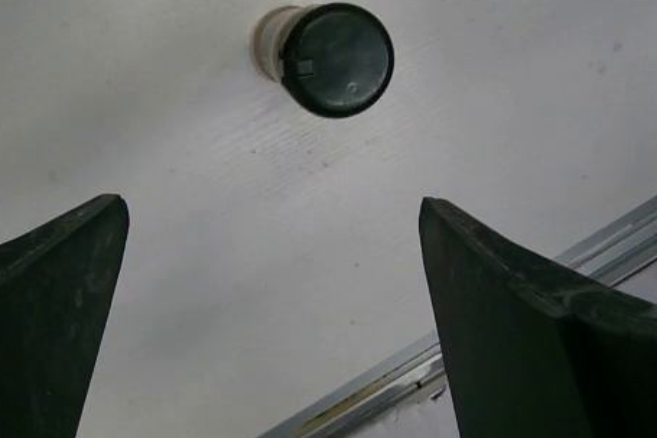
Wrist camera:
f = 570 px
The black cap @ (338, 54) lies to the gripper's right.
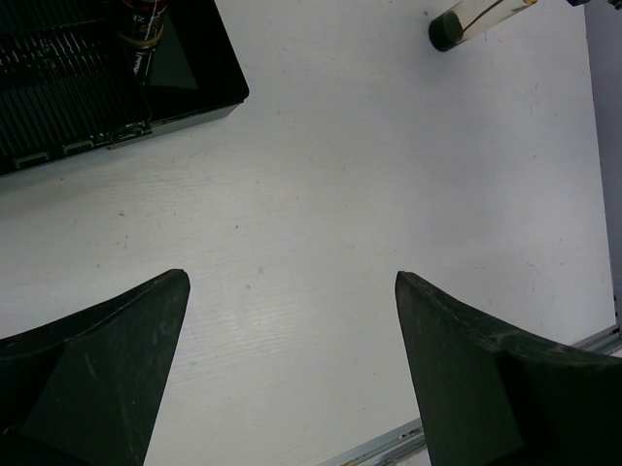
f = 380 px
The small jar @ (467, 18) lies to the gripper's right.
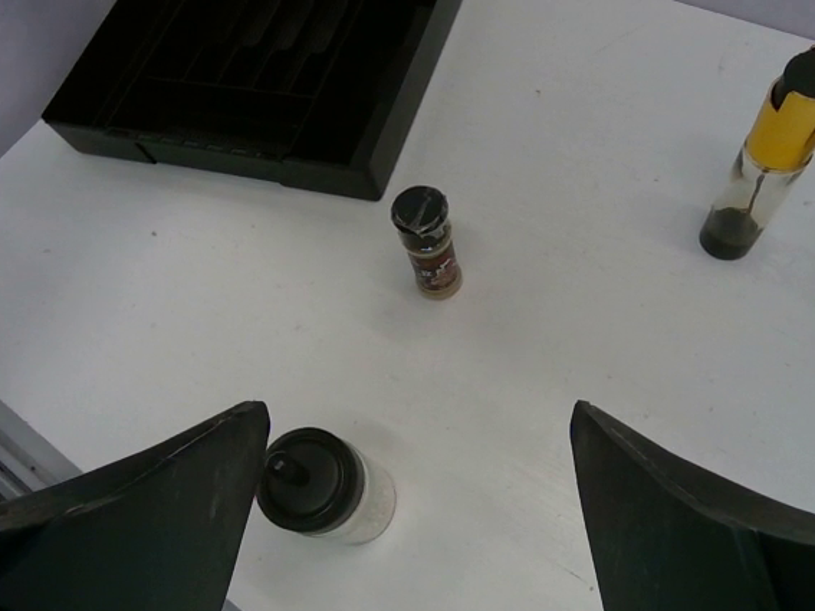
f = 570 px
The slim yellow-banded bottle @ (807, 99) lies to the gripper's right.
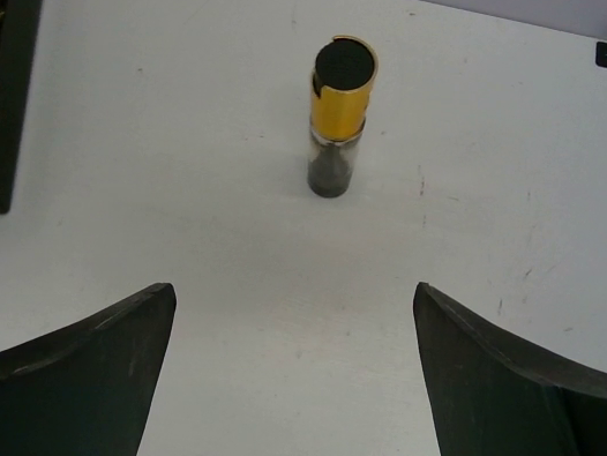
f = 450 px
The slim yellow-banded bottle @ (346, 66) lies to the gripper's right.
